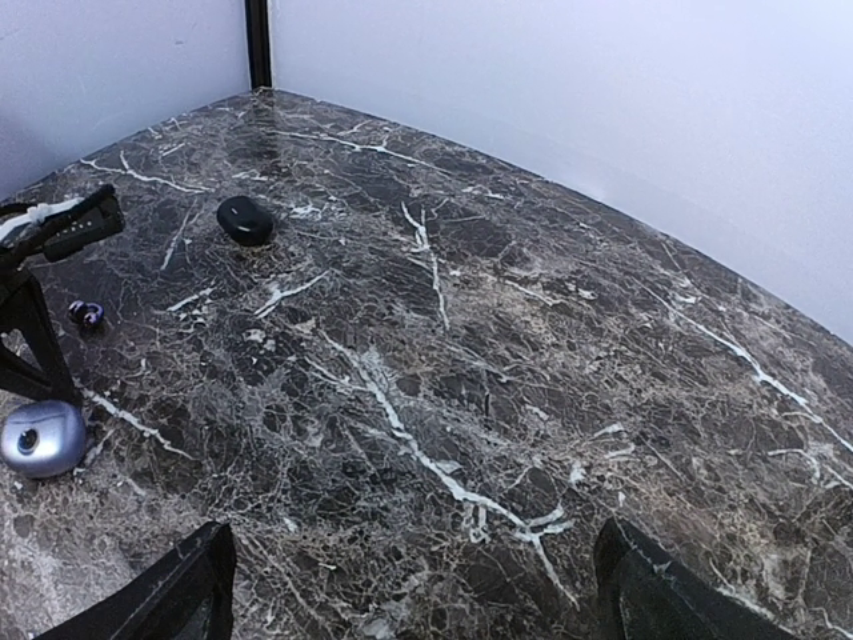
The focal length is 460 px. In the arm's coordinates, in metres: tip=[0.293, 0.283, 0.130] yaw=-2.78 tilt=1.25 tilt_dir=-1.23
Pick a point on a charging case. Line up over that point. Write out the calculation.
Charging case: at (43, 440)
Where the gripper would land: (393, 626)
Offset right in the picture: about -0.208 m
Offset up in the picture: about 0.063 m
Picture right, in the arm's axes = (cos(yaw), sin(yaw)) = (cos(-2.78), sin(-2.78)) = (-0.935, -0.354)
Picture up, in the arm's axes = (-sin(yaw), cos(yaw)) = (0.354, -0.935)
Move = offset right * picture right + offset up * picture up = -0.208 * (-0.935, -0.354) + 0.063 * (0.354, -0.935) = (0.217, 0.015) m
Target = tip + move = (0.293, 0.283) + (0.217, 0.015) = (0.510, 0.298) m
Length of the move = sqrt(0.217^2 + 0.015^2) = 0.218 m
Already lined up (within 0.02 m)? 0.218 >= 0.02, so no
